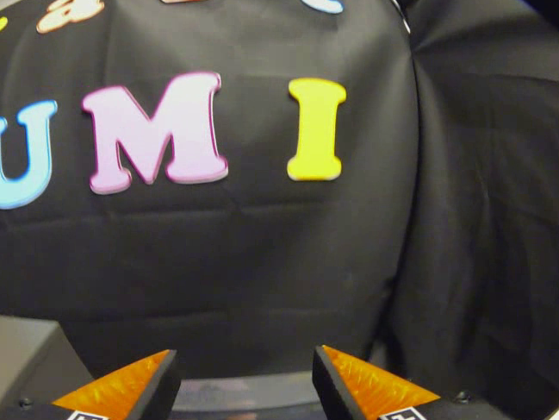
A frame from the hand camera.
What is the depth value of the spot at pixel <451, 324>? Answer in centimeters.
66.0
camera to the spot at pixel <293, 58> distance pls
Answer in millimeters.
650
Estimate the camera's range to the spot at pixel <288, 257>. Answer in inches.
30.0
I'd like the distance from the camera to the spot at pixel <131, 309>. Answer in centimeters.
67.8
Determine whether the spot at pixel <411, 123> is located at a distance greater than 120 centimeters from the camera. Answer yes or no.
no
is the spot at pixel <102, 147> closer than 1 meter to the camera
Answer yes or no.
yes
